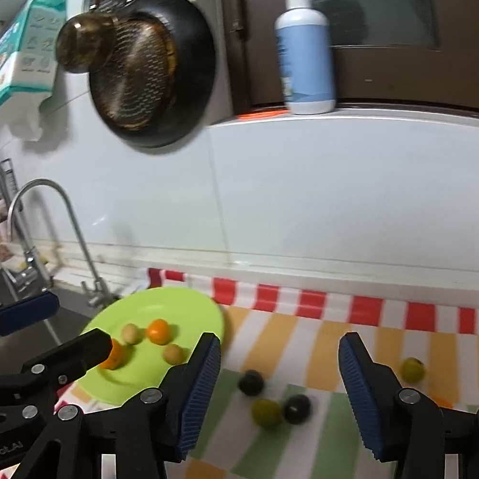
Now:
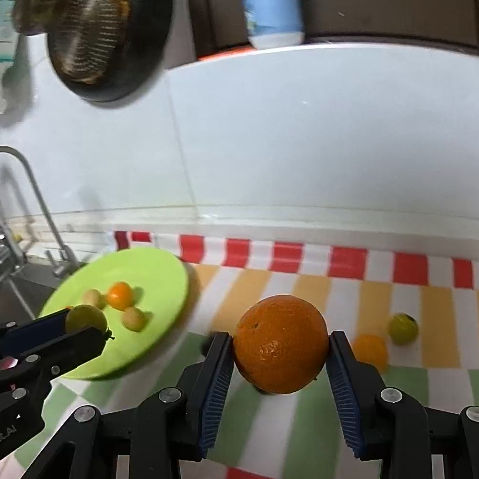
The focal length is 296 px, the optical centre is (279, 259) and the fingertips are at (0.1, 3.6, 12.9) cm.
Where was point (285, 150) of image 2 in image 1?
[315, 209]
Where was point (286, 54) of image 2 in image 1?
[320, 122]
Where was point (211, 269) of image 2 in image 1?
[242, 311]
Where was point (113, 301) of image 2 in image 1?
[153, 337]
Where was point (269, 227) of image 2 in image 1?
[297, 276]
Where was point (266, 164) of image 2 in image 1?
[297, 220]
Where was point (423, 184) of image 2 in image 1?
[436, 242]
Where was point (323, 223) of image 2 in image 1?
[345, 275]
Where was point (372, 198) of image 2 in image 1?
[391, 253]
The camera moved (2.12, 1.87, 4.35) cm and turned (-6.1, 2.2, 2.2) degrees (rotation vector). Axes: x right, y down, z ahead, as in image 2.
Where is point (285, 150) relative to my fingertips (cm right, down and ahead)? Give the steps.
Same point in image 1: (315, 209)
Lens distortion: too large to triangulate
Estimated depth ≈ 31.1 cm
Right of the camera ≈ 0.6 cm
Down from the camera ≈ -12.1 cm
From the fingertips = (right, down, depth) − fingertips = (0.6, -12.1, 31.1) − (0.1, 3.6, 12.9) = (0.5, -15.7, 18.2) cm
Is that point where the fingertips would close? no
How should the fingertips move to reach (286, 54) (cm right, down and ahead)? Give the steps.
Same point in image 1: (320, 122)
Lens distortion: too large to triangulate
Estimated depth ≈ 24.4 cm
Right of the camera ≈ 0.7 cm
Down from the camera ≈ -20.5 cm
From the fingertips = (right, down, depth) − fingertips = (0.7, -20.5, 24.4) − (0.1, 3.6, 12.9) = (0.6, -24.1, 11.5) cm
Is that point where the fingertips would close? no
